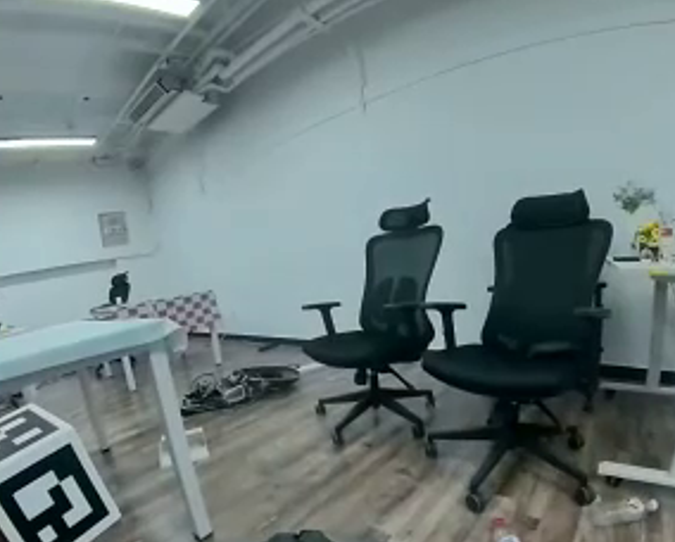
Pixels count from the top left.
Along the camera's viewing axis, the point at (238, 350) is 3.83 m out.
The estimated depth of the point at (388, 467) from the camera is 1.30 m.
The distance from the camera to the point at (136, 41) is 2.93 m.
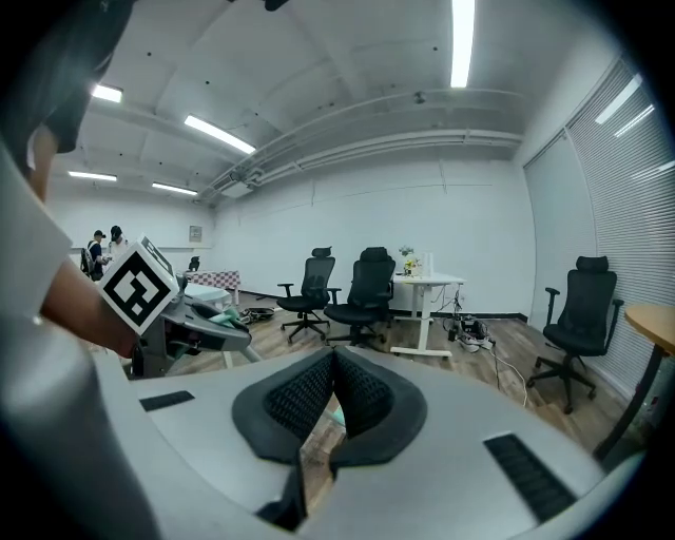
Along the camera's viewing axis, the point at (244, 276) is 4.08 m out.
The estimated depth of the point at (194, 206) from the camera is 4.01 m.
The distance from the camera to the point at (440, 230) is 2.15 m.
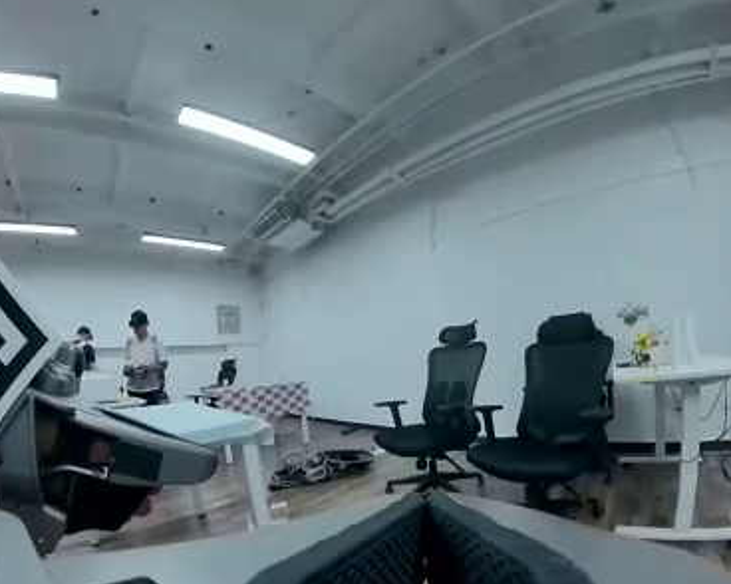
Along the camera's viewing axis, the point at (453, 70) is 2.43 m out.
The estimated depth of the point at (706, 285) from the camera is 1.27 m.
The distance from the camera to the point at (334, 308) is 4.31 m.
